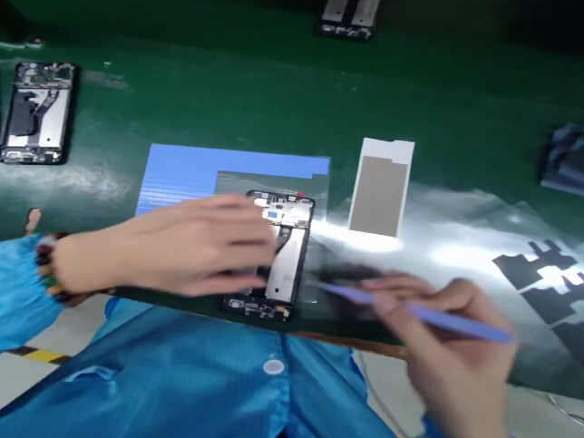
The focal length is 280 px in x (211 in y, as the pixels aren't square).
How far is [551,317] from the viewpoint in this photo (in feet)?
1.193

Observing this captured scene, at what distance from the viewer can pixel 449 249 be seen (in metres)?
0.348

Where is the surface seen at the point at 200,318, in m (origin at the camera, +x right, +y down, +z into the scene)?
(-0.111, 0.157, 0.338)

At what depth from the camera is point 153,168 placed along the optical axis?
0.283 metres

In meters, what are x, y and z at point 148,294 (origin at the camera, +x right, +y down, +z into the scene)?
(-0.142, 0.100, 0.266)

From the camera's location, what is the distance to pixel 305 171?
32.1 cm

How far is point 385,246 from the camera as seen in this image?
1.097 ft

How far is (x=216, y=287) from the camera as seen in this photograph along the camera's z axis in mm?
224

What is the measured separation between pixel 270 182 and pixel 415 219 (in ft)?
0.536

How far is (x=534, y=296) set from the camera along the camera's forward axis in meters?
0.360

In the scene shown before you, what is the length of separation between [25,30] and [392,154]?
0.487m

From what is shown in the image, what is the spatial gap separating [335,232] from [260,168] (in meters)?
0.122

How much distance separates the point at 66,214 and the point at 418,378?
1.195 ft

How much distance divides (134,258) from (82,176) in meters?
0.180

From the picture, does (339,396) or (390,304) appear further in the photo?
(339,396)

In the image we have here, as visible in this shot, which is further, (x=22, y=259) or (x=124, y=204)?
(x=124, y=204)

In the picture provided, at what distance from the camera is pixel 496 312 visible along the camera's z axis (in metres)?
0.238

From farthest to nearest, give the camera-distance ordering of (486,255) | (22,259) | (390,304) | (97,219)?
(486,255)
(97,219)
(390,304)
(22,259)

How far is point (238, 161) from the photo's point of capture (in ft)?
0.994

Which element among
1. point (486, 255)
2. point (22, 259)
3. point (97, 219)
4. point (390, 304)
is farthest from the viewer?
point (486, 255)

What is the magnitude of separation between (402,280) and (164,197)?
0.812 ft

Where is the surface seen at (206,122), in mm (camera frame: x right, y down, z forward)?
(-97, -147, 300)

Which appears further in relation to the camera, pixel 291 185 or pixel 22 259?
pixel 291 185
